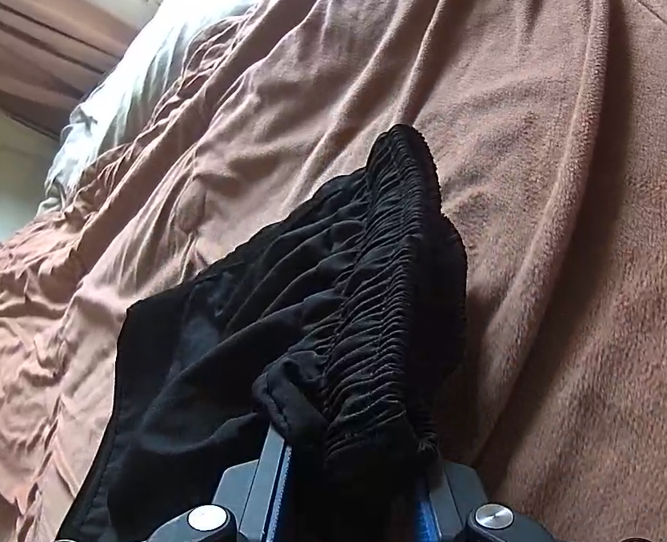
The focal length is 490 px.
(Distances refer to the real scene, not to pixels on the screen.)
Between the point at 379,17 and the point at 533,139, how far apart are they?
19.5cm

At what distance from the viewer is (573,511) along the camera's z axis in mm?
127

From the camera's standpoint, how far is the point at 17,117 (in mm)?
1456

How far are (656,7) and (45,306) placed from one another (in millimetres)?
919

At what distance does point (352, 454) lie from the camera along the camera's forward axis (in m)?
0.09

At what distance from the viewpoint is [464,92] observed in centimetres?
24.9

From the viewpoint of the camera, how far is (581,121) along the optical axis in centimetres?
17.1

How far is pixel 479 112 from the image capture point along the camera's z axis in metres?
0.23

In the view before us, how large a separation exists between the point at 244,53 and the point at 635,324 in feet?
1.57

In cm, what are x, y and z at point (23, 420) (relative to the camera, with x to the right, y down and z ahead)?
(-52.3, 24.3, 68.4)

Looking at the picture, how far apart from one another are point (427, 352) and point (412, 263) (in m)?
0.02

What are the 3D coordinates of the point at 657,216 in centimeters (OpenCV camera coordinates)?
(11.0, -2.0, 14.3)

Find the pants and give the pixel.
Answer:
[209, 368]

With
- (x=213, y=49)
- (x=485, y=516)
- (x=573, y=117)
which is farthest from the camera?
(x=213, y=49)

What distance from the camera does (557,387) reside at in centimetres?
14.7

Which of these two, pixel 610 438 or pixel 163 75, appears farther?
pixel 163 75

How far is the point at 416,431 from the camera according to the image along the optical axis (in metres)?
0.10

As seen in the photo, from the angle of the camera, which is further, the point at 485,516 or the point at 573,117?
the point at 573,117

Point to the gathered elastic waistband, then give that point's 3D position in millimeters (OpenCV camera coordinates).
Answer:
[377,312], at (10, 9, 111)
